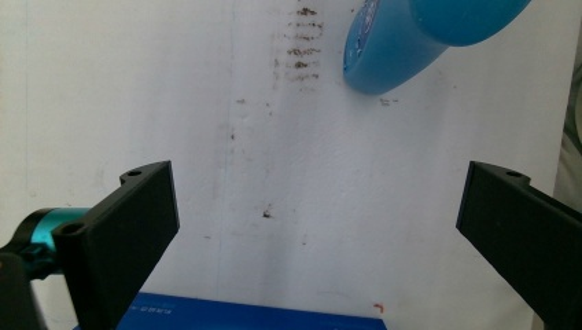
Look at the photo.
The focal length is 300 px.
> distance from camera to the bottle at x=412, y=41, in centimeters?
13.9cm
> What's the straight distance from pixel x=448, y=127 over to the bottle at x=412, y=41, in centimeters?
15.2cm
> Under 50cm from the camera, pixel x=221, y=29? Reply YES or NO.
YES
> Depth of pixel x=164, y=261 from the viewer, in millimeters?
271mm
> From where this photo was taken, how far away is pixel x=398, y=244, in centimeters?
27.2cm
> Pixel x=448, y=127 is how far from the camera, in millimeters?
264mm
